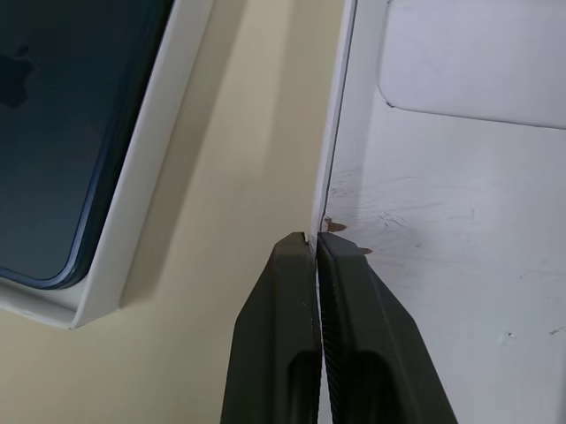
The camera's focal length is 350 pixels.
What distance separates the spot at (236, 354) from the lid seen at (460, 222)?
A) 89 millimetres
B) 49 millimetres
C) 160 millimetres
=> A
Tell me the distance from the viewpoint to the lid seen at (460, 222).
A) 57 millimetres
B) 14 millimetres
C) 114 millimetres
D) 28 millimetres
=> C
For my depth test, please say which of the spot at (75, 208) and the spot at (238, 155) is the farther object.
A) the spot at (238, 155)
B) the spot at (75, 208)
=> A
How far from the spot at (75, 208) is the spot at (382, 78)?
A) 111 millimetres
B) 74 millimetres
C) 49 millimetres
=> A
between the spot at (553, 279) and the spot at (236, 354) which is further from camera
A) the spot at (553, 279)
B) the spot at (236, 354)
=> A
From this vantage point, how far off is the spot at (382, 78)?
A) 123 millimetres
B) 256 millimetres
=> A
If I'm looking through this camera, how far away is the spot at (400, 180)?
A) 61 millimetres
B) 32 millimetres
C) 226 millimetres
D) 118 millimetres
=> D
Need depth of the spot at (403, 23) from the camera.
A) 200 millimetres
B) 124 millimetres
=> B
